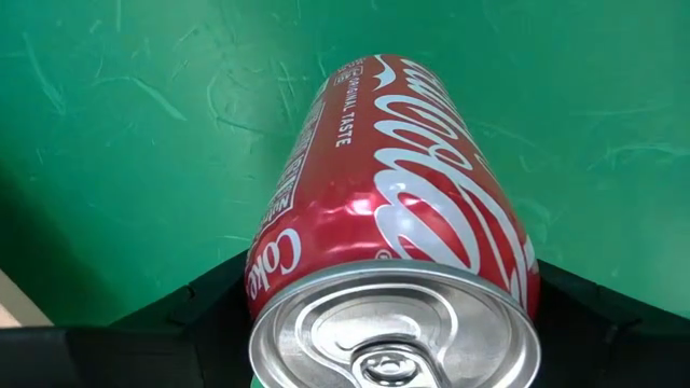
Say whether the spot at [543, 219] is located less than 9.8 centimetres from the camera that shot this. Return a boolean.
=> false
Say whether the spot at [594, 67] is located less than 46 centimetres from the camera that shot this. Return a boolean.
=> true
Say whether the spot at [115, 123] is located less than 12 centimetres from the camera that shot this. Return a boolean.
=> false
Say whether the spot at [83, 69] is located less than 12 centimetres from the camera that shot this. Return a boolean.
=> false
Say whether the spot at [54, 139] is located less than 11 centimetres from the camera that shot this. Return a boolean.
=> false
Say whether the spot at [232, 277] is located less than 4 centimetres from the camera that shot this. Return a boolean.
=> false
